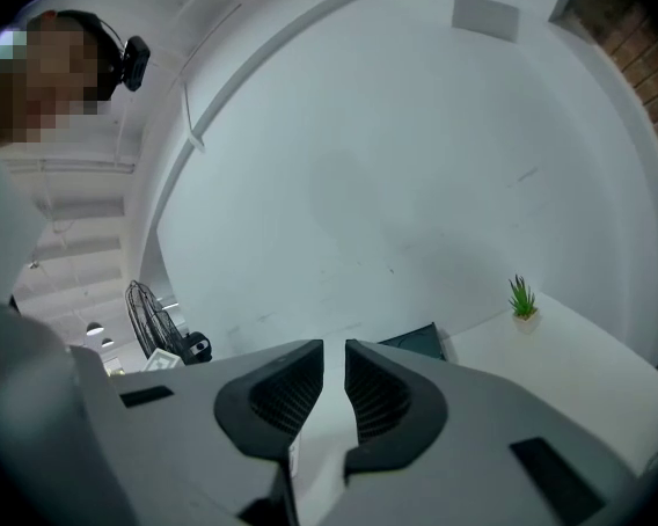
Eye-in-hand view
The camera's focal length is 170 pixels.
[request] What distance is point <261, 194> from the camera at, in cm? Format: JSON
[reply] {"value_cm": 64.4}
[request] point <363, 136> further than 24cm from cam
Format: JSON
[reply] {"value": true}
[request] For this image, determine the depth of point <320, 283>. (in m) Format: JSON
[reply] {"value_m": 0.595}
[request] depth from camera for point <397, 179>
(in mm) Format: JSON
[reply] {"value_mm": 436}
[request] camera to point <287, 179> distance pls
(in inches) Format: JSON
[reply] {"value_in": 22.9}
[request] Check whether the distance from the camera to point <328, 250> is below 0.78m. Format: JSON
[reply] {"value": true}
